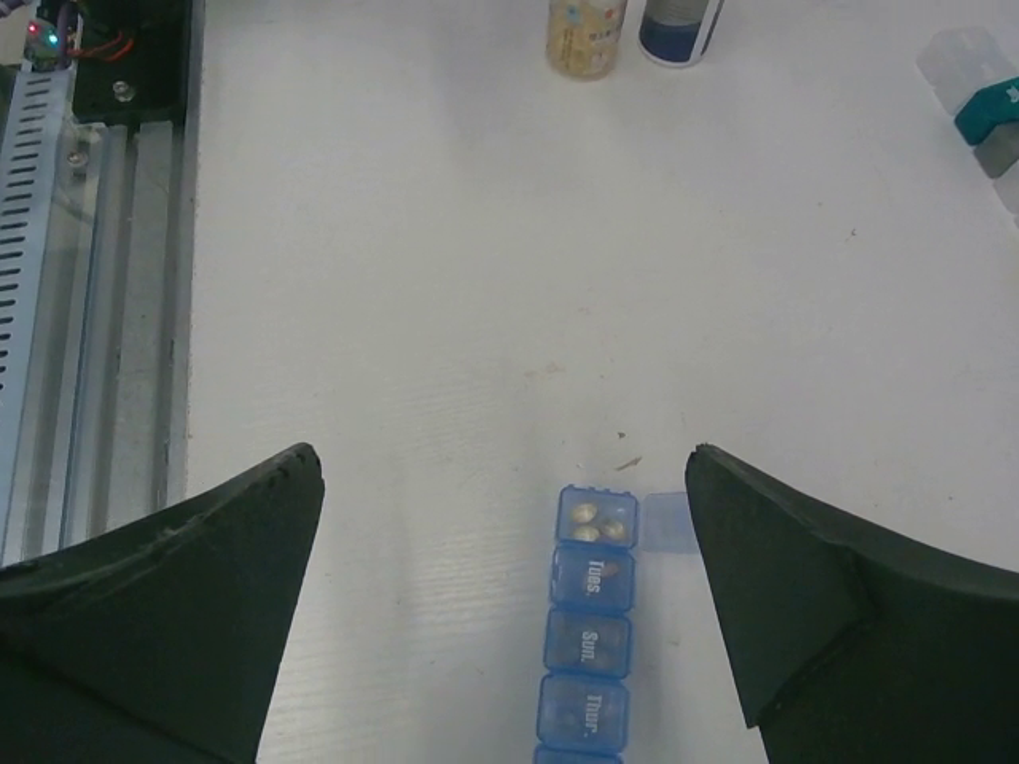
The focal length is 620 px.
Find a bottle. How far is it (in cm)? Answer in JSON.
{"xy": [585, 27], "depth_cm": 40.5}
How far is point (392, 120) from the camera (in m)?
0.416
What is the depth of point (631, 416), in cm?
34.1
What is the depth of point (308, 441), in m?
0.331
